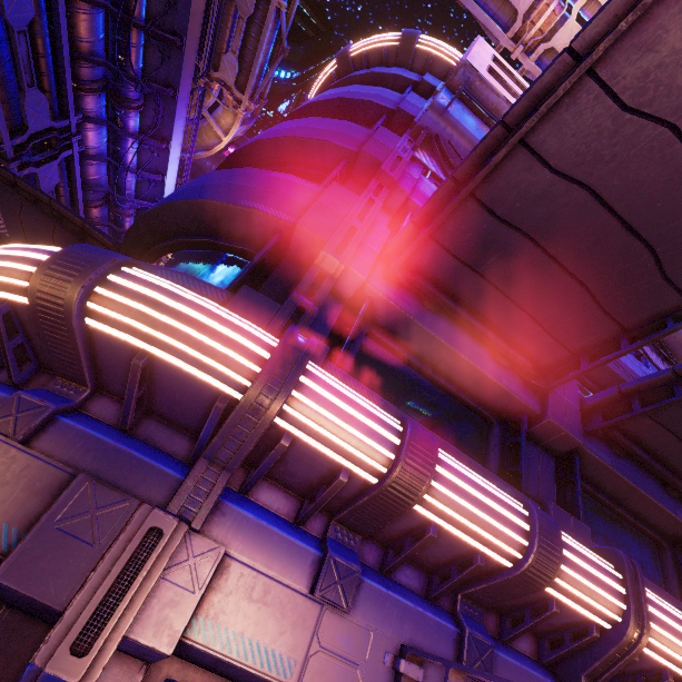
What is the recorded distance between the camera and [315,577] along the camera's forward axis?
134 inches

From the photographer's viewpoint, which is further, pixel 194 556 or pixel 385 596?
pixel 385 596

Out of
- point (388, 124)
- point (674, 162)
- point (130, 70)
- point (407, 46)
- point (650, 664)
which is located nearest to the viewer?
point (674, 162)

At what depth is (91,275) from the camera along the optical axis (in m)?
3.14

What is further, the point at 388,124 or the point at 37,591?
the point at 388,124

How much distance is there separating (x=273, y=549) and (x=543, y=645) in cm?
381

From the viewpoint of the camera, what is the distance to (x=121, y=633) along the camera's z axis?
95.0 inches

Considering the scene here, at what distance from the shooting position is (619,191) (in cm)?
443

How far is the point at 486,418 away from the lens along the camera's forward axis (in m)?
6.63

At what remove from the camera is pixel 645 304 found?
208 inches

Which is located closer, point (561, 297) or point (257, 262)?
point (257, 262)

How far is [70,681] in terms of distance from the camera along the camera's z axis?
2.20m

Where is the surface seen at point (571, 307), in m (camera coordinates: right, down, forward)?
(3.71, -0.54, 5.72)

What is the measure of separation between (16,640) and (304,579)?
2151mm

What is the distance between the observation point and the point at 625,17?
3.33 metres

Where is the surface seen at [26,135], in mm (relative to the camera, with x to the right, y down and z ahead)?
(-8888, -5805, 10133)

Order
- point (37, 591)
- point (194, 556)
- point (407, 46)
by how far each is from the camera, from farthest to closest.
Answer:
1. point (407, 46)
2. point (194, 556)
3. point (37, 591)

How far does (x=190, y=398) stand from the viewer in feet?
11.0

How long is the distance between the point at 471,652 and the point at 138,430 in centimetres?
414

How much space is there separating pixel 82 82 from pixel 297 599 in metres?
14.9

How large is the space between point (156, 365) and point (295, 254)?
294 cm

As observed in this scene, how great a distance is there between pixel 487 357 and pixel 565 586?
3500 millimetres

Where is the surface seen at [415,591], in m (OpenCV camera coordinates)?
(0.84, 2.83, 4.00)
